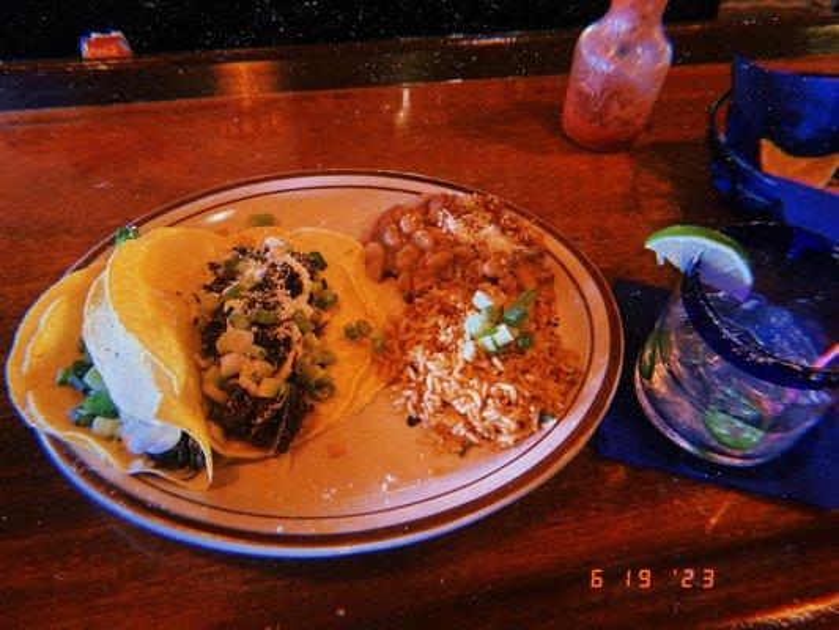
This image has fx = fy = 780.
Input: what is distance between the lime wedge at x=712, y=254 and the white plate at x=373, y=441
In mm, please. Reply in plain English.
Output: I get 180 millimeters.
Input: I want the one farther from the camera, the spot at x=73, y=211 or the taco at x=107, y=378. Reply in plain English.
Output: The spot at x=73, y=211 is further.
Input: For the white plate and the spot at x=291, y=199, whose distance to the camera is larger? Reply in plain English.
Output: Farther: the spot at x=291, y=199
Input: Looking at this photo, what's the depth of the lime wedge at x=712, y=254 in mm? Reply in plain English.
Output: Estimated at 353 millimeters.
